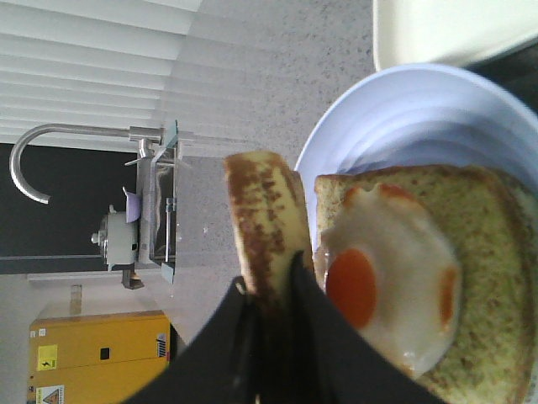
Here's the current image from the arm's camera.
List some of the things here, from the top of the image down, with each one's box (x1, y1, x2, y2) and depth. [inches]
1. white plate: [372, 0, 538, 71]; 7.7 in
2. white window blind: [0, 0, 202, 151]; 40.6 in
3. white plate: [296, 64, 538, 244]; 7.9 in
4. metal faucet: [9, 124, 164, 205]; 46.5 in
5. toasted bread slice: [224, 151, 313, 404]; 4.4 in
6. toasted bread slice: [315, 165, 535, 404]; 5.8 in
7. fried egg: [316, 183, 462, 379]; 7.2 in
8. white rice cooker: [91, 205, 138, 271]; 67.1 in

